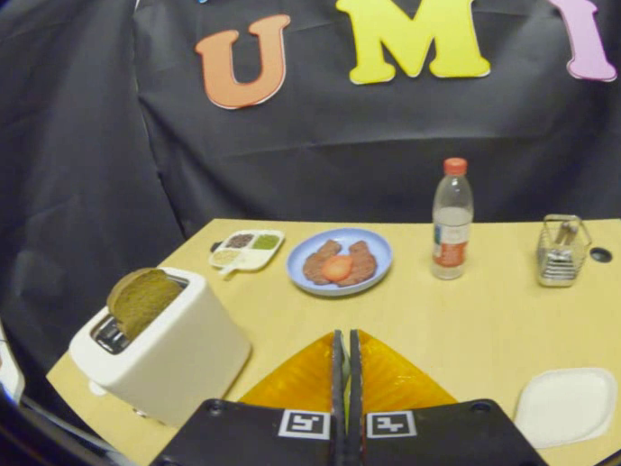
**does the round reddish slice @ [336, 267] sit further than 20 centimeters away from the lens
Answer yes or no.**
yes

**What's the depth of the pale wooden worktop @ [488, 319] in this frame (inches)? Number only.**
14.1

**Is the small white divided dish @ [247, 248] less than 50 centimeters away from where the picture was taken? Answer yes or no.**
no

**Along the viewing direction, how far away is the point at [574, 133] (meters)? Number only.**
0.463

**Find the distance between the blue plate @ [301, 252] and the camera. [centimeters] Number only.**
61.9

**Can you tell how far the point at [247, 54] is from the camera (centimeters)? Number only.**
68.1

